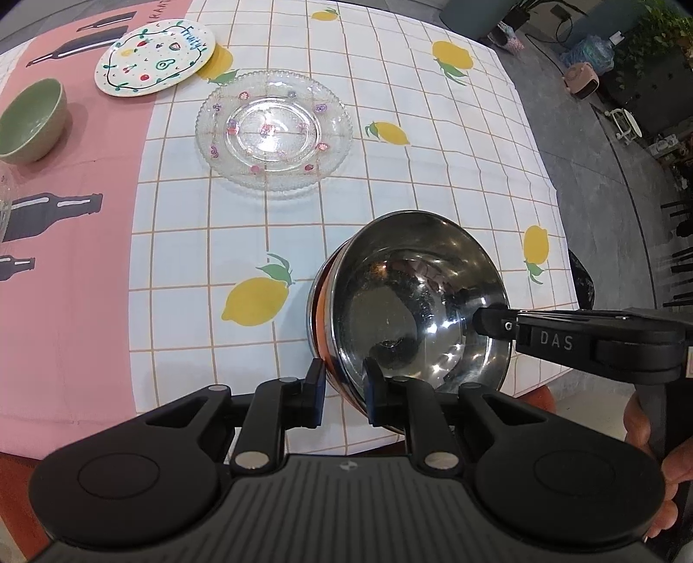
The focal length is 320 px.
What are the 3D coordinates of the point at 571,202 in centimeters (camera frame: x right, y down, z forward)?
(93.0, -36.1, 107.0)

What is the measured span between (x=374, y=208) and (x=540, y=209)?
0.26m

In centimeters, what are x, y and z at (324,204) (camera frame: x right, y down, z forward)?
(-2.1, -7.7, 28.6)

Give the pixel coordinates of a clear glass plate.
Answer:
(273, 131)

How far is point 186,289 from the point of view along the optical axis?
23.6cm

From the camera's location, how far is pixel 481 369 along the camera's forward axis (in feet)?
0.64

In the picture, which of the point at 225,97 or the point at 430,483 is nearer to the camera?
the point at 430,483

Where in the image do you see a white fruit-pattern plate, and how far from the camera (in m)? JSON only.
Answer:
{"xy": [156, 56], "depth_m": 0.249}

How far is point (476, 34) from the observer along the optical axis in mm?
1059

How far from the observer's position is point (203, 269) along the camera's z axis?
0.800ft

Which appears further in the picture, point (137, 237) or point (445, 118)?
point (445, 118)

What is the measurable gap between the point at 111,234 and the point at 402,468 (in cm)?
28.2

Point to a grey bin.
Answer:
(469,17)

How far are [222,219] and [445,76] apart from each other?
372mm

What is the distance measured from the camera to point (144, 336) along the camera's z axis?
0.716ft

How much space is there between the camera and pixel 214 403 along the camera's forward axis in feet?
0.27

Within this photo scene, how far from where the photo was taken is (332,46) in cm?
32.8

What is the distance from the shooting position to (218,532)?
0.04 m

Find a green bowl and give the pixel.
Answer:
(30,118)

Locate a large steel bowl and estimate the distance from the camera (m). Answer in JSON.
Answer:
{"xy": [415, 312], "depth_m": 0.208}

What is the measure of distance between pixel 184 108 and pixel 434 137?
0.28 meters

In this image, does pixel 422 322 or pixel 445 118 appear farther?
pixel 445 118
